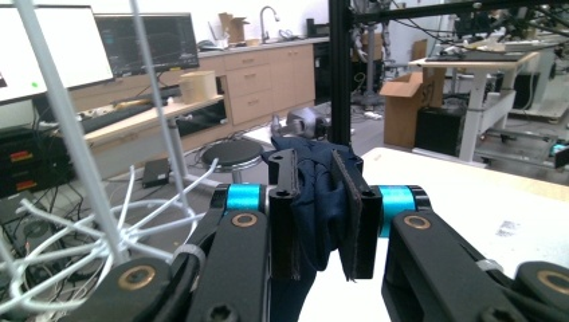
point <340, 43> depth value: 139.8 centimeters
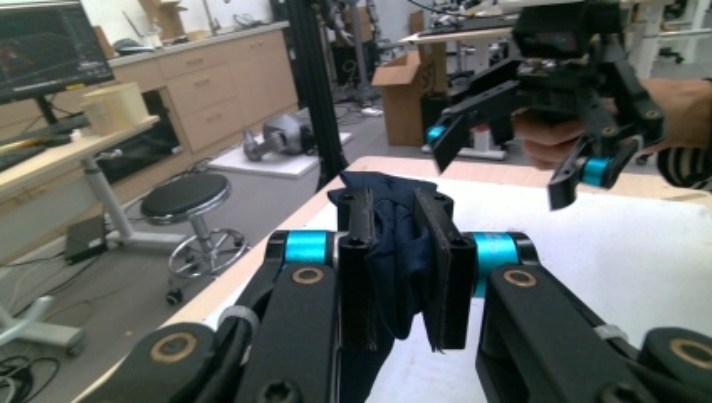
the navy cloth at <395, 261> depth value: 8.7 centimeters
